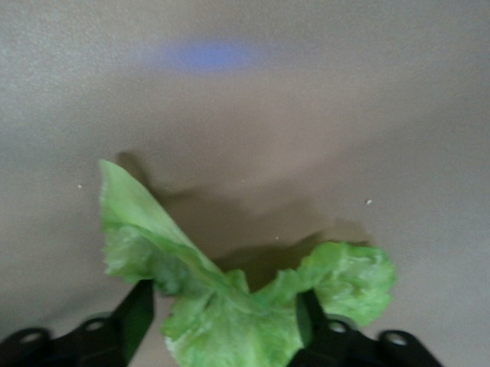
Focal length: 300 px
The lettuce appears at a camera distance of 14.1 cm.
The in-plane displacement between the gripper axis and the lettuce amounts to 0.1 cm left and 0.5 cm down.
